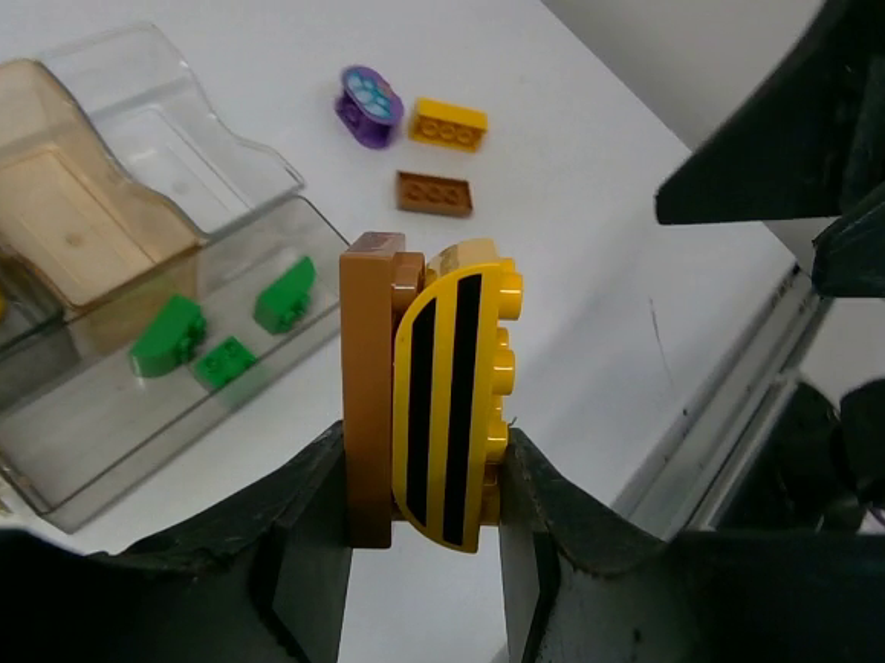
Find the distance between the yellow brick at x=448, y=126 and the camera.
=> 51.5 cm
Give the true size of the brown brick at x=433, y=193 along its longest axis.
=> 6.5 cm
How wide should I open the fingers to get around the yellow brick at x=448, y=126?
=> 3.5 cm
Please tell me the depth of the orange-brown brick at x=372, y=384 as seen from the camera.
=> 11.8 cm
Estimate the actual length of the yellow brick at x=448, y=126.
=> 6.7 cm
